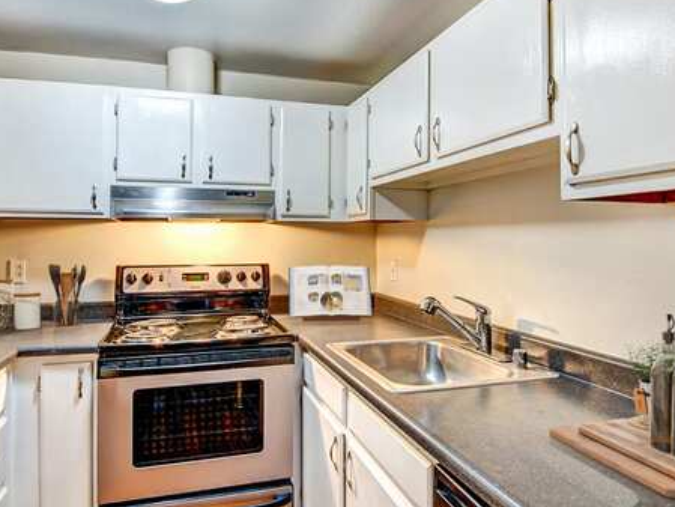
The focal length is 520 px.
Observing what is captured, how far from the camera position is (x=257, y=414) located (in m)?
2.31

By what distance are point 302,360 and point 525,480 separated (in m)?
1.51

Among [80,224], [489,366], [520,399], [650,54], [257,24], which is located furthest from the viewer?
[80,224]

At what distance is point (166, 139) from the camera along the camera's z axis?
2575mm

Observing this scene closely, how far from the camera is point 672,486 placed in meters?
0.87

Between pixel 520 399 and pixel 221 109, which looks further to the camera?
pixel 221 109

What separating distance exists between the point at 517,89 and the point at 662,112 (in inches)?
18.3

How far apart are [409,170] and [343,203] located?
0.81 meters

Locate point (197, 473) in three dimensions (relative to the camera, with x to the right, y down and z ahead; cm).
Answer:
(-57, 90, 220)

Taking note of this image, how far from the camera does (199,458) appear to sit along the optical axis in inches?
87.4

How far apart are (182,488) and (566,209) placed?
184 cm

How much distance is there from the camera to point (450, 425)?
1.22 meters

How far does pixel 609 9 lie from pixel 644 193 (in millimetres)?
394

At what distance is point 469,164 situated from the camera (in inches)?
70.0

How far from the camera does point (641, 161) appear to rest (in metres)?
0.98

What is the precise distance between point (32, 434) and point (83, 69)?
1.80 m

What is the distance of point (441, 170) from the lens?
192 centimetres

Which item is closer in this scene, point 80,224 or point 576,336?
point 576,336

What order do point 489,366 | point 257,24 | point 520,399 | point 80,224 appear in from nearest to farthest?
1. point 520,399
2. point 489,366
3. point 257,24
4. point 80,224

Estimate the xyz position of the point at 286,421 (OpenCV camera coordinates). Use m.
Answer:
(-0.22, 0.74, 2.32)

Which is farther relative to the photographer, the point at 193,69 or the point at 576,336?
the point at 193,69

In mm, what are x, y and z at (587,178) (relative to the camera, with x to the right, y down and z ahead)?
(548, -165, 1118)

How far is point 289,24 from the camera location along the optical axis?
2325mm
